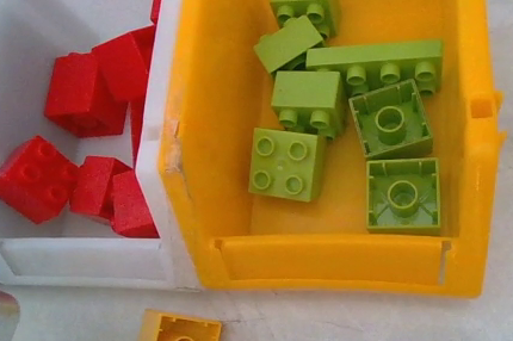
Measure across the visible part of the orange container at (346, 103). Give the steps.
Real size ≈ 12.0 cm
Opposite edges: (168, 98), (496, 109)
Size in pixels = √((496 - 168)² + (109 - 98)²) = 328 px
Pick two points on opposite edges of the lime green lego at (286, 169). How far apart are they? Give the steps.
Real size ≈ 3.1 cm
Opposite edges: (283, 197), (291, 132)
Size in pixels = √((291 - 283)² + (197 - 132)²) = 65 px
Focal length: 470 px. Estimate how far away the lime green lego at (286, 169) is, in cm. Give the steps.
Depth = focal length × real size / size in pixels = 470 × 3.1 / 65 = 22.4 cm
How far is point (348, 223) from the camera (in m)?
0.230
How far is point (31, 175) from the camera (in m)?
0.222
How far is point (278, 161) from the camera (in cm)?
22.1
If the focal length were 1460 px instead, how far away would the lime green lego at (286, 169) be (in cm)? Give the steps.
Depth = focal length × real size / size in pixels = 1460 × 3.1 / 65 = 69.6 cm
